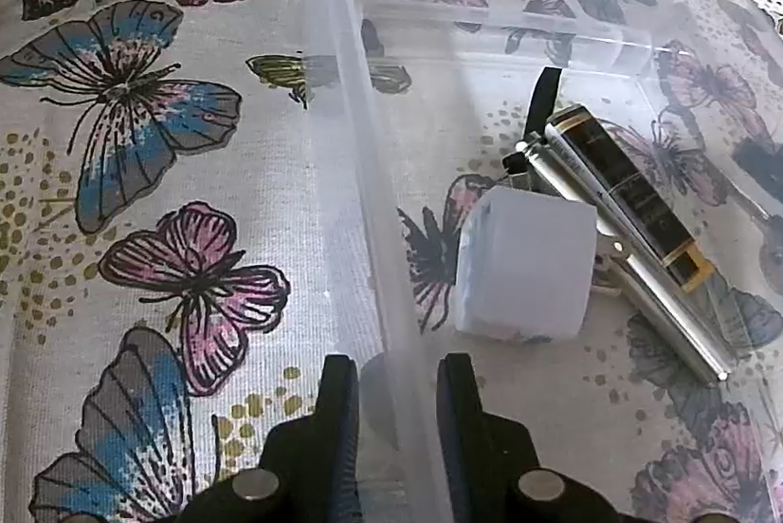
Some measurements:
- With the gripper opened to 2 centimetres, will the white cube fit between the fingers?
- No.
- What's the distance to the metal pen located at (x=675, y=322) from the camera position?
- Roughly 17.0 centimetres.
- The black pen located at (x=628, y=203) or the white cube, farther from camera?
- The black pen.
- How far is the butterfly cloth from me, looking through this camera?
- Roughly 16.0 centimetres.
